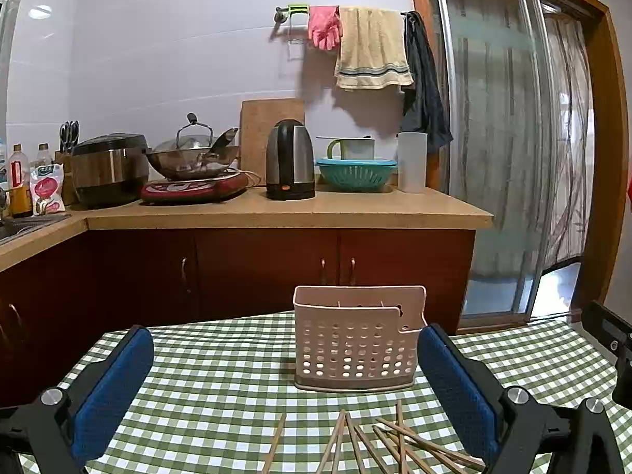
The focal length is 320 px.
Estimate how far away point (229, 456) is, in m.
0.32
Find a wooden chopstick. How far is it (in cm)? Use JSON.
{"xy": [276, 439], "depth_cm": 34.3}
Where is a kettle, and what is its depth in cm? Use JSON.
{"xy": [290, 161], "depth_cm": 88.0}
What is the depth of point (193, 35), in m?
1.17
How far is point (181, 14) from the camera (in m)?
1.14
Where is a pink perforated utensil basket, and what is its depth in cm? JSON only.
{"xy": [356, 336], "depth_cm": 39.9}
